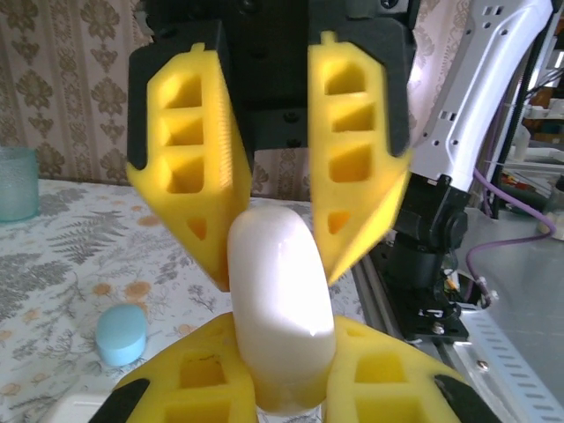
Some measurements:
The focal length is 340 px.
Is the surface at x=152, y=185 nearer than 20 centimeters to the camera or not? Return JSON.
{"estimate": true}
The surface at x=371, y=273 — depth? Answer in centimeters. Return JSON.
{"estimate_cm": 46.5}
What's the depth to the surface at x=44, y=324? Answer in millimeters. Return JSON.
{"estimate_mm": 332}
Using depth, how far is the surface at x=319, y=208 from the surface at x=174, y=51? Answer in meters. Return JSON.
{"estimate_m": 0.064}
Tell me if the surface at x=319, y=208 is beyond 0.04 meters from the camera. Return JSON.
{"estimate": true}
